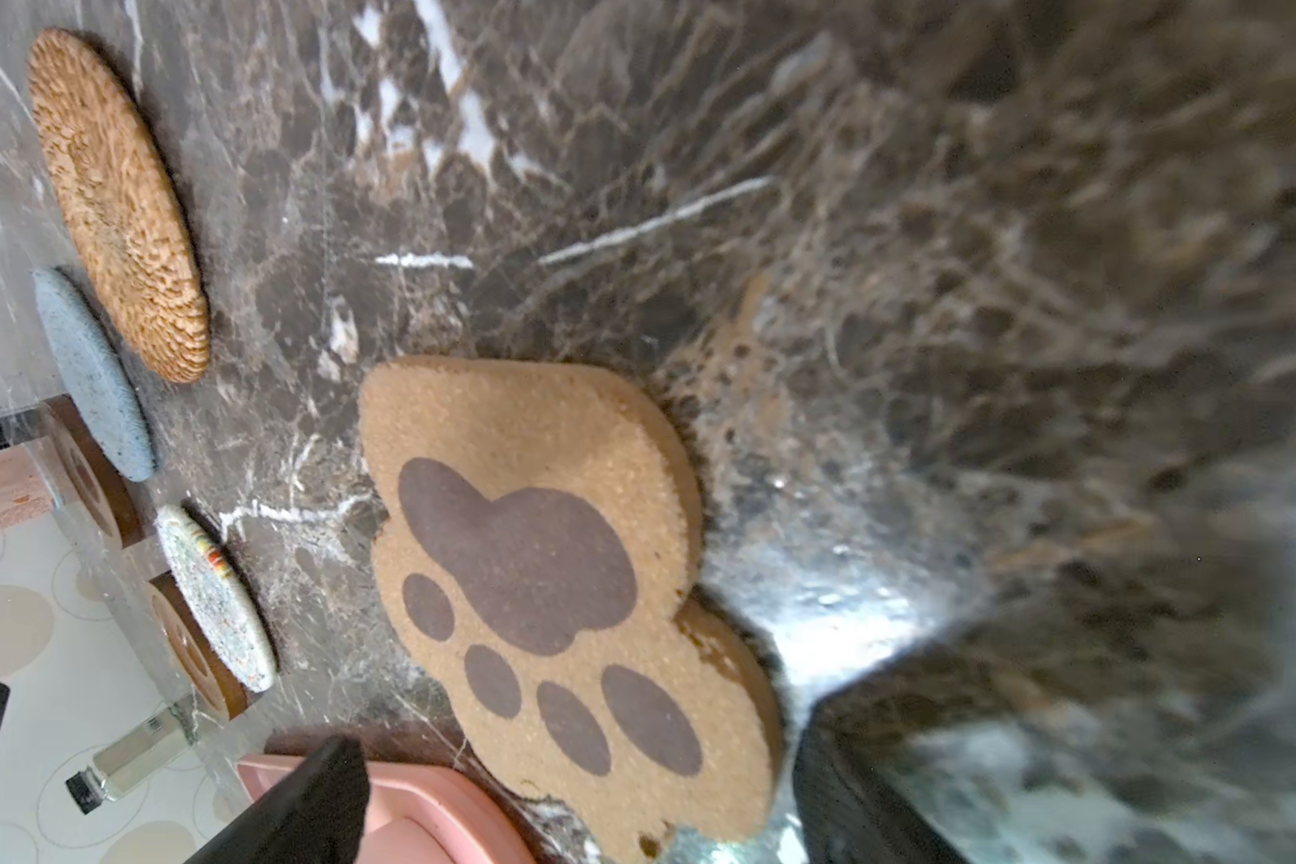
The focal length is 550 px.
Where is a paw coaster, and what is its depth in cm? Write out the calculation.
Position in the image: (536, 551)
Edges: (474, 361), (654, 858)
Span in pixels = √((654 - 474)² + (858 - 361)²) = 529 px
Real span ≈ 11.3 cm
Depth = focal length × real span / span in pixels = 550 × 11.3 / 529 = 11.7 cm
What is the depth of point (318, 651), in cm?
24.4
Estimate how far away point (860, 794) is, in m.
0.076
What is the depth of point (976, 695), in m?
0.076
